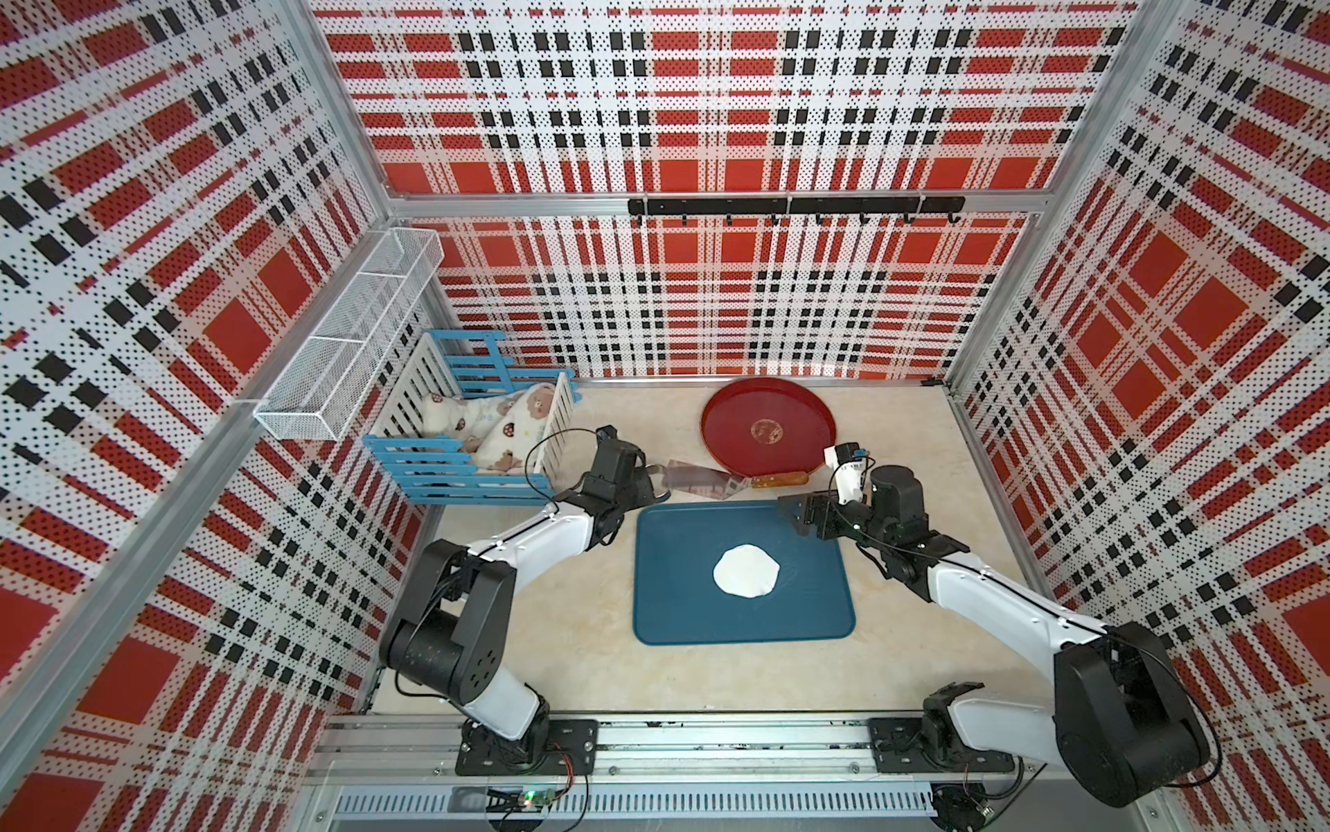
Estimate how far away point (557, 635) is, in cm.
85.7
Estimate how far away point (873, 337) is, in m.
1.206
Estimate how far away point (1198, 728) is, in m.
0.421
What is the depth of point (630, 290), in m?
1.100
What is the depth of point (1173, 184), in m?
0.708
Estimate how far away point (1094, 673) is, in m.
0.421
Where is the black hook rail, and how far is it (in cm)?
(906, 206), 90.5 cm
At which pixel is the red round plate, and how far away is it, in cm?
(751, 428), 114.4 cm
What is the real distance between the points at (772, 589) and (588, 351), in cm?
70.5
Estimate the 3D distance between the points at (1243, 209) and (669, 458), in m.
0.931
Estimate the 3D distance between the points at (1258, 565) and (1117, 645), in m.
0.329
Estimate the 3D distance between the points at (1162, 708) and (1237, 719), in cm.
37.5
